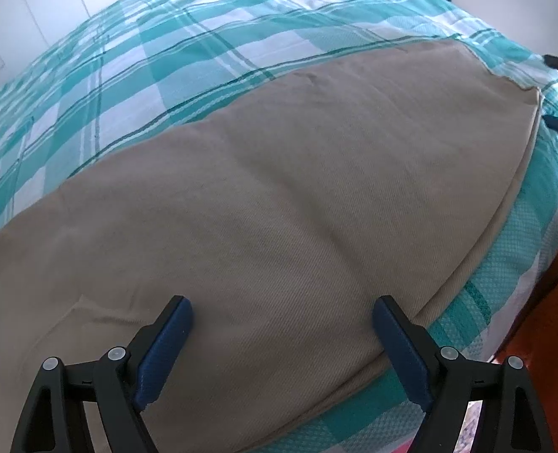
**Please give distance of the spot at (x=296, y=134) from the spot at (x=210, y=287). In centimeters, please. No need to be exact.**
approximately 11 cm

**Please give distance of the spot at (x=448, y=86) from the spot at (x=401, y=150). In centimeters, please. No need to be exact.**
approximately 13 cm

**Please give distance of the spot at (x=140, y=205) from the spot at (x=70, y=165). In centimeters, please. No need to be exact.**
approximately 16 cm

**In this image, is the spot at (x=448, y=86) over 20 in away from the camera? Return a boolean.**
false

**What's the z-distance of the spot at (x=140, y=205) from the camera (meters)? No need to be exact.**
approximately 0.15 m

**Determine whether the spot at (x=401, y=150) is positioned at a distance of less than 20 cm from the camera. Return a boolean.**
true

